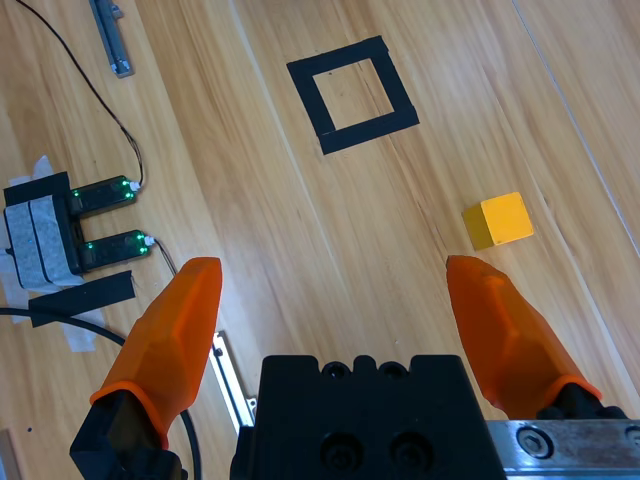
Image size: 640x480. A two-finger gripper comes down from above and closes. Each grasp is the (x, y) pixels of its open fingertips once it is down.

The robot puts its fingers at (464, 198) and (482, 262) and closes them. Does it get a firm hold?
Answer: Yes

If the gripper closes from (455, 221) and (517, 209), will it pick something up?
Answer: Yes

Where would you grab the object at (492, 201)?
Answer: [[478, 181], [502, 270]]

